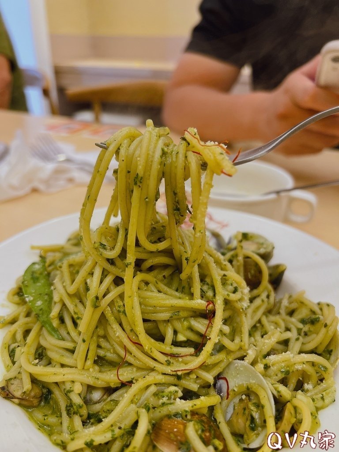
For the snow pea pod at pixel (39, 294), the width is 0.014 m.
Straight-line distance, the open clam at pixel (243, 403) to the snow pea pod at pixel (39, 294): 0.111 m.
